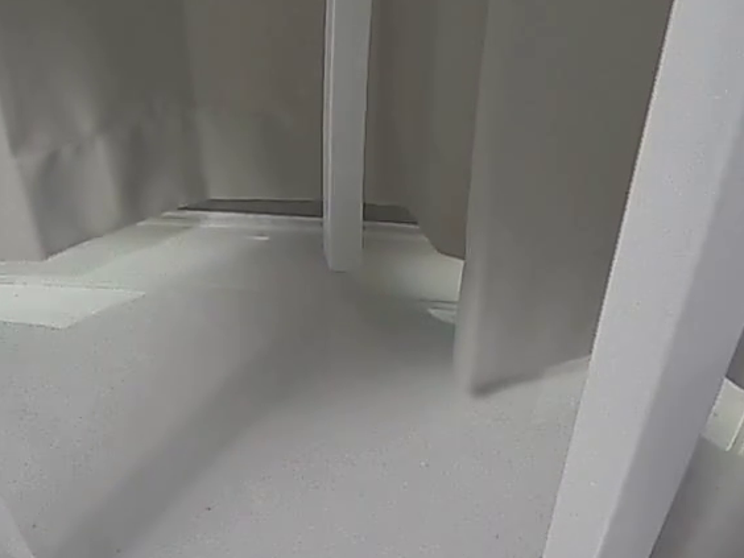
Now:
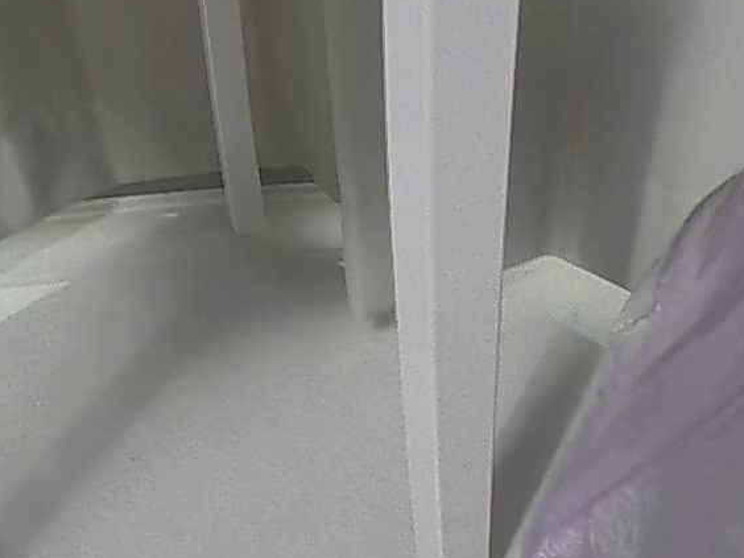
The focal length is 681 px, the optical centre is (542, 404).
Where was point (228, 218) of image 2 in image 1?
[322, 251]
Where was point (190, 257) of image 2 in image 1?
[281, 288]
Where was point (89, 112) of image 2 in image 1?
[191, 121]
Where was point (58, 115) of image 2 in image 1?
[159, 120]
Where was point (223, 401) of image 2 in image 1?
[310, 456]
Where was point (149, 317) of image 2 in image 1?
[234, 348]
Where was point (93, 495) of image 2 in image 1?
[164, 542]
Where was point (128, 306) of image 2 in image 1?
[212, 332]
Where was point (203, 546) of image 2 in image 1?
out of view
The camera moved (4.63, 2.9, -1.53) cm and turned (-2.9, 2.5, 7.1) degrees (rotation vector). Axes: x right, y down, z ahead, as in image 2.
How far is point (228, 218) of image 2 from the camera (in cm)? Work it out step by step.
Same point in image 1: (322, 251)
Lens distortion: too large to triangulate
Depth ≈ 53.6 cm
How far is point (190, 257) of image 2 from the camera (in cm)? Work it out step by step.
Same point in image 1: (281, 288)
Lens distortion: too large to triangulate
Depth ≈ 49.4 cm
